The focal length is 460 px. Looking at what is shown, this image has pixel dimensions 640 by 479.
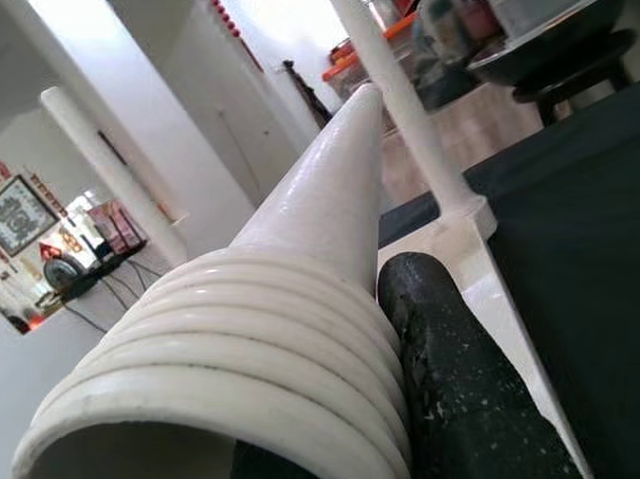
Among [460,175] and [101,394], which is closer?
[101,394]

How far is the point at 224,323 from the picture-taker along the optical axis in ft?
0.218

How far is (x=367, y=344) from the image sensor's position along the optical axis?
2.56 inches

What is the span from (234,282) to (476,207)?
0.481 metres

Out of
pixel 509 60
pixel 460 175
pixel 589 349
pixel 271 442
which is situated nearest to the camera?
pixel 271 442

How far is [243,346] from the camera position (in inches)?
2.54

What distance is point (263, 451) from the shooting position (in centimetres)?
6.4

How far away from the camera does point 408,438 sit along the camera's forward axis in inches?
2.51

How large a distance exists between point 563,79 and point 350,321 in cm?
105.7

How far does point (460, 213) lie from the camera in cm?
51.5

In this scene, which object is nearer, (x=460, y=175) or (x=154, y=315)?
(x=154, y=315)

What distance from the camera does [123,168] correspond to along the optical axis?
23.51 inches

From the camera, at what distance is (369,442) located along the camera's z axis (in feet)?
0.197

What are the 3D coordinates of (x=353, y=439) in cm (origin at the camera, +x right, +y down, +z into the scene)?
(0.4, 2.6, 5.9)

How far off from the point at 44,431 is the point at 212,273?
1.17 inches

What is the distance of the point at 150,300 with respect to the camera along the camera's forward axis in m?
0.070

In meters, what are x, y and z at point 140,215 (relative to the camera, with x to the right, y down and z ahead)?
(-0.223, -0.030, 0.578)

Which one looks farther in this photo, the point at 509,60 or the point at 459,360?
the point at 509,60

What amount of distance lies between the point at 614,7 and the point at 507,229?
0.704 metres

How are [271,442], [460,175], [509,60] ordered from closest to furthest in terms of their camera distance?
1. [271,442]
2. [460,175]
3. [509,60]

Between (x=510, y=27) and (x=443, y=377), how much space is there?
1036 millimetres

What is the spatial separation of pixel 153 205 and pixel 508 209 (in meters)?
0.450

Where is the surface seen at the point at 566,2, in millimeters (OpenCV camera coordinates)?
(480, -462, 879)
